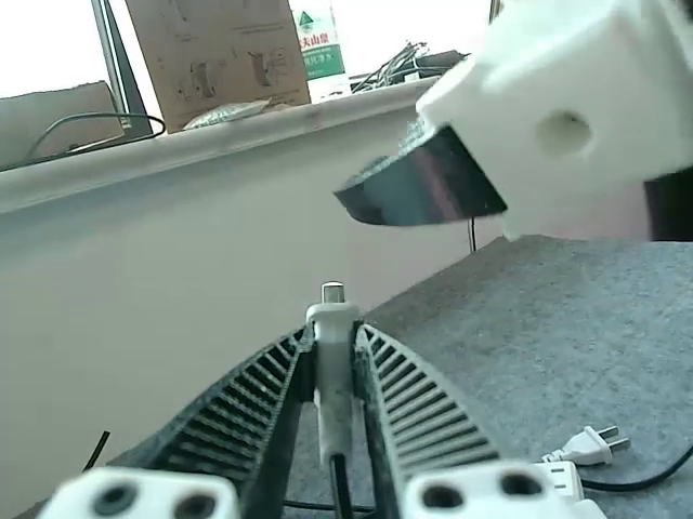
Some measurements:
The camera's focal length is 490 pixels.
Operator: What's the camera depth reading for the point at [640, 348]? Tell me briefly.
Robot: Its depth is about 41.5 cm.
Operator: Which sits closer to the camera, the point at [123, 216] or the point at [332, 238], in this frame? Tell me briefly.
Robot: The point at [123, 216] is nearer the lens.
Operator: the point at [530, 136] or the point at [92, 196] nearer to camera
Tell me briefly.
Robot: The point at [530, 136] is nearer the lens.
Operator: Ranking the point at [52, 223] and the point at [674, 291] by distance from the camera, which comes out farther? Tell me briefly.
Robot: The point at [674, 291] is more distant.
